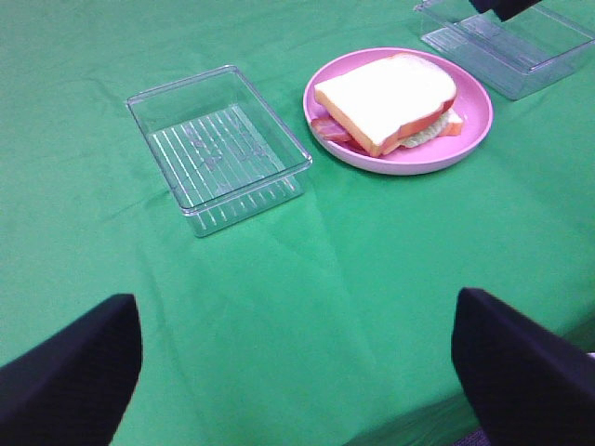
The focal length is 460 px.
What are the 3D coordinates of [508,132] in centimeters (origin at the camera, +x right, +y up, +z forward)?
(24.4, 8.1, 53.0)

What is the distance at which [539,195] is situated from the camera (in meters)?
0.467

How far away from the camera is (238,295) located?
398mm

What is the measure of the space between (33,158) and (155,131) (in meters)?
0.135

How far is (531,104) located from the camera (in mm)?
562

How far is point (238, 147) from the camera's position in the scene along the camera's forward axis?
1.706 ft

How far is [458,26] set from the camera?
597mm

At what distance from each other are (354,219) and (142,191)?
0.726 ft

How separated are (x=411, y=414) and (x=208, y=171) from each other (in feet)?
0.996

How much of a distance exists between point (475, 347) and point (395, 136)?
38.1 centimetres

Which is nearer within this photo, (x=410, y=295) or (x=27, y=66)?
(x=410, y=295)

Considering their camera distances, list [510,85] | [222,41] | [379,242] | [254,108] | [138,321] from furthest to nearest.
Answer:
[222,41] > [510,85] > [254,108] > [379,242] > [138,321]

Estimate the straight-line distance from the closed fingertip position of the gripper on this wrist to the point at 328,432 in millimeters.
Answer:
246

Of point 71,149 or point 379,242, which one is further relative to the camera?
point 71,149

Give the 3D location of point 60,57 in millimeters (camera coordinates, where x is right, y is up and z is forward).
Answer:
(-329, 204, 650)

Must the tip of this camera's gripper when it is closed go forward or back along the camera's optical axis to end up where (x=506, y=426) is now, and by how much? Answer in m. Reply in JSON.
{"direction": "back", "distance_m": 0.024}

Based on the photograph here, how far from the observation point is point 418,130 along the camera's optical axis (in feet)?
1.594

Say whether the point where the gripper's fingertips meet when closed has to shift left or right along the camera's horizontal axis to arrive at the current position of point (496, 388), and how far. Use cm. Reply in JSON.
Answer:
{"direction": "right", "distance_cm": 4.3}

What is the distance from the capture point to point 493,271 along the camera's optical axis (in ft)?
1.346

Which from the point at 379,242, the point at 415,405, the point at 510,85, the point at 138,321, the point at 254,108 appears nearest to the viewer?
the point at 138,321

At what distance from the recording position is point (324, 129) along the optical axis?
0.492 metres

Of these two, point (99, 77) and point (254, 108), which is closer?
point (254, 108)

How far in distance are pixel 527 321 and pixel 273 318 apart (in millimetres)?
301

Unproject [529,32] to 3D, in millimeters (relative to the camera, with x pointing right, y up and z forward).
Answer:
(329, 240, 651)

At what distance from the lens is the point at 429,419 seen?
351 millimetres

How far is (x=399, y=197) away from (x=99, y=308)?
394 millimetres

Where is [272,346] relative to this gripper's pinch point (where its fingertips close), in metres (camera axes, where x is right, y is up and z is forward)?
(-0.018, -0.083, 0.248)
